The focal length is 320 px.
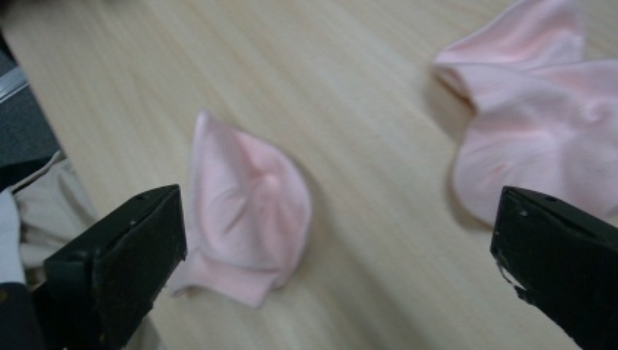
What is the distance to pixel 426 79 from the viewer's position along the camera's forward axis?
7.55 inches

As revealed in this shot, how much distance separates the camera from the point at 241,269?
15.6 centimetres

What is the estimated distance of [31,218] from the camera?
26.7 cm

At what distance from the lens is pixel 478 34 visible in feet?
0.639

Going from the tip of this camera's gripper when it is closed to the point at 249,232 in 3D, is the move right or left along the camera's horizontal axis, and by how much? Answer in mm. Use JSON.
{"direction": "left", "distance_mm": 37}

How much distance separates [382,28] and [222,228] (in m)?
0.161

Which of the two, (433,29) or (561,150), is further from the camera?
(433,29)

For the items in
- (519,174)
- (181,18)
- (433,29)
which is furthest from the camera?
(181,18)

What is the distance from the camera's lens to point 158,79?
221 millimetres

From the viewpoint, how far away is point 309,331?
0.160 m

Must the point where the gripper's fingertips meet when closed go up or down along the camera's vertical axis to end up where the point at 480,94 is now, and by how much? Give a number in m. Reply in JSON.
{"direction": "up", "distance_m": 0.053}

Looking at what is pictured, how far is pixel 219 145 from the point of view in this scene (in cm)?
16.3

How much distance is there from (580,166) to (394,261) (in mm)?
110

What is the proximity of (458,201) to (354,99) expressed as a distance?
84mm

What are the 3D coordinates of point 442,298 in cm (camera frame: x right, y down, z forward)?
(6.6, 6.1, 15.6)

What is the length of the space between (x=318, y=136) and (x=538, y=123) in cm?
12.3

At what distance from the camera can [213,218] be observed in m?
0.147

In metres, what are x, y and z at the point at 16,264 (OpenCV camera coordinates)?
(-0.220, 0.068, 0.238)

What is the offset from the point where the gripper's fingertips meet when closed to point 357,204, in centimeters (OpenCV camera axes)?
(1.8, 1.0, 6.3)

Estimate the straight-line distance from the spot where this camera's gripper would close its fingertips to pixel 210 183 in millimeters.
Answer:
68

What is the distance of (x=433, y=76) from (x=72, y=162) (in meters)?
0.241

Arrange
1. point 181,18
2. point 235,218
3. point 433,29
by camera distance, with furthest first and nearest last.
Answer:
point 181,18 > point 433,29 > point 235,218

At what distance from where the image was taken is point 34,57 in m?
0.246

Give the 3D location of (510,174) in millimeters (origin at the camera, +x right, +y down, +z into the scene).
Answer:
(108, 0, 169)

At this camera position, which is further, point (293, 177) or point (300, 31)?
point (300, 31)

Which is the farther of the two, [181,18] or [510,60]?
[181,18]
